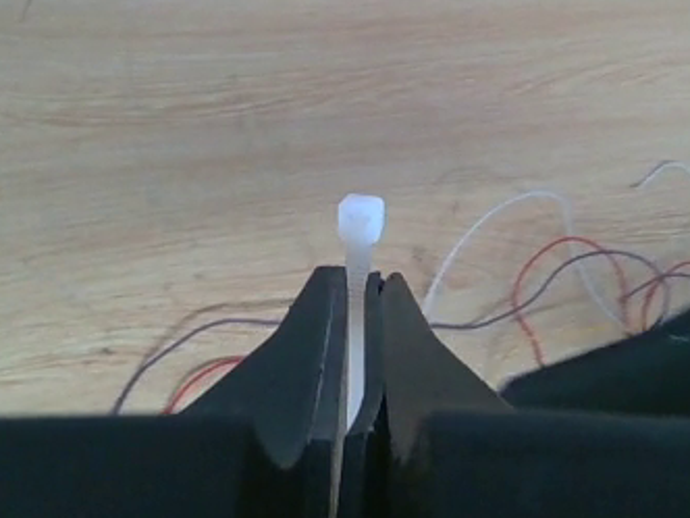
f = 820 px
* **distance from camera to point (x=36, y=150):** 40.5 centimeters
* **distance from camera to point (x=661, y=75):** 63.5 centimeters
* **distance from camera to point (x=439, y=5):** 54.9 centimeters
* **distance from camera to point (x=285, y=80):** 48.0 centimeters
* **distance from camera to point (x=497, y=300):** 50.9 centimeters
* **distance from camera to point (x=366, y=167):** 49.1 centimeters
* **Distance (point (x=285, y=80), point (x=518, y=458)):** 46.3 centimeters
* **point (x=518, y=458) distance from viewpoint:** 3.4 centimeters
